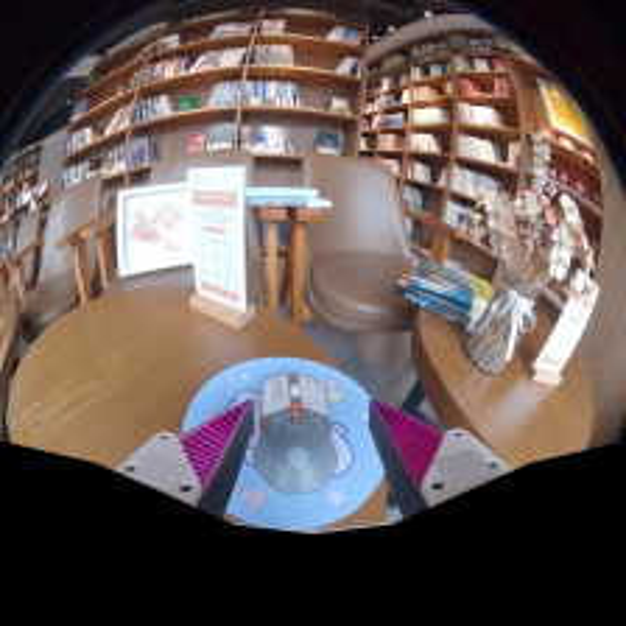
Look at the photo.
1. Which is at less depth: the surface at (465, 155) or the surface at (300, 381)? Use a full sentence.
Comparing the surface at (465, 155) with the surface at (300, 381), the nearer to the camera is the surface at (300, 381).
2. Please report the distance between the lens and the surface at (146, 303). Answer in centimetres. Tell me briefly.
The surface at (146, 303) is at a depth of 35.4 centimeters.
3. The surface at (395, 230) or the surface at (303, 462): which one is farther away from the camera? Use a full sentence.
For the surface at (395, 230) versus the surface at (303, 462), the deeper object is the surface at (395, 230).
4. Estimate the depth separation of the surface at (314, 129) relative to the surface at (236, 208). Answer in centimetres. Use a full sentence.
How much farther the surface at (314, 129) is than the surface at (236, 208) from the camera: 130.3 centimeters.
